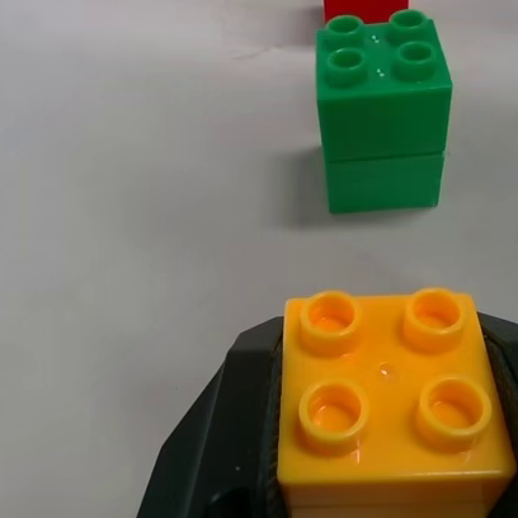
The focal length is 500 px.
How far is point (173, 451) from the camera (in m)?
0.06
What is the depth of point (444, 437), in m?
0.07
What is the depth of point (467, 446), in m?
0.07
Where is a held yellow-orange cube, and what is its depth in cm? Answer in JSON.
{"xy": [386, 419], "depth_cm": 7.1}
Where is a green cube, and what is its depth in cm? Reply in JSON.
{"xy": [382, 106], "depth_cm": 11.1}
